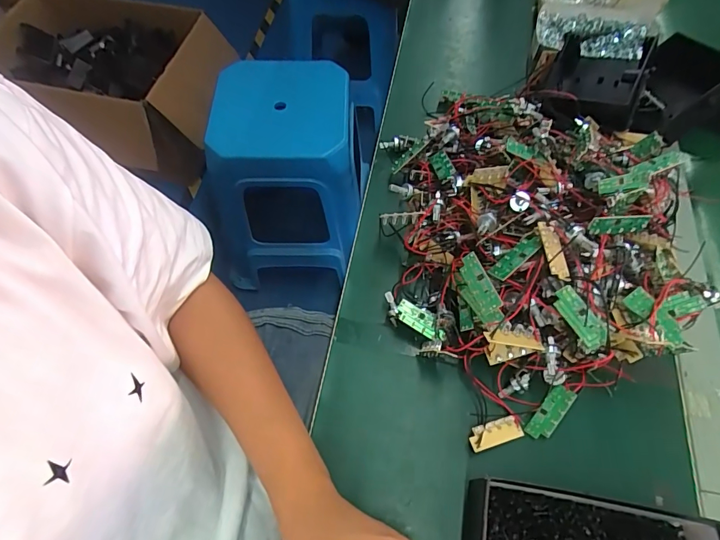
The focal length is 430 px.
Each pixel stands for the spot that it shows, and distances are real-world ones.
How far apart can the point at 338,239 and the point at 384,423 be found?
753 millimetres

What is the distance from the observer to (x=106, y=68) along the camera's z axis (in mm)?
1227

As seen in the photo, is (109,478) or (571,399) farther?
(571,399)

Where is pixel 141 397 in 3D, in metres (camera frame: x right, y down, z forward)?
(-0.146, 0.085, 0.284)

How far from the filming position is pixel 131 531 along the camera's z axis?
0.293 m

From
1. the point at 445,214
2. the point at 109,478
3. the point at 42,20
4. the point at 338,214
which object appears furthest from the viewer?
the point at 42,20

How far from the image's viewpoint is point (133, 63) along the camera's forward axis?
1.186m

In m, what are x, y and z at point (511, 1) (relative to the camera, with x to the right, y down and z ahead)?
(0.227, -0.401, 0.635)

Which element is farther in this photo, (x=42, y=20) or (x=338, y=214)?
(x=42, y=20)

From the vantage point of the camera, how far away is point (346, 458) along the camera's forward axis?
340 millimetres

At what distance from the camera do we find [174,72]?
1.284m

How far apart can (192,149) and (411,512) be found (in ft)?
3.731

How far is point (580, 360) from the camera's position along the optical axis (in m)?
0.338

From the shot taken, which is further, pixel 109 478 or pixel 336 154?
pixel 336 154

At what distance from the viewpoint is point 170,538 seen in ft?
1.070

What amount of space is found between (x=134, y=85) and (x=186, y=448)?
1.217m

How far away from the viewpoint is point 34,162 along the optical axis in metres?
0.201

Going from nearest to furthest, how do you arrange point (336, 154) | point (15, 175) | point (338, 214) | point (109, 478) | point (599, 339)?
point (15, 175), point (109, 478), point (599, 339), point (336, 154), point (338, 214)

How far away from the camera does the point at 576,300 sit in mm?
300

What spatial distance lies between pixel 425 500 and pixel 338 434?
0.082 metres

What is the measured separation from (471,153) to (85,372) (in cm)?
37.8

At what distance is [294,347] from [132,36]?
1.245m

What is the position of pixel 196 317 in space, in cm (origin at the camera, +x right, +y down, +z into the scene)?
(-14.4, 4.2, 37.3)
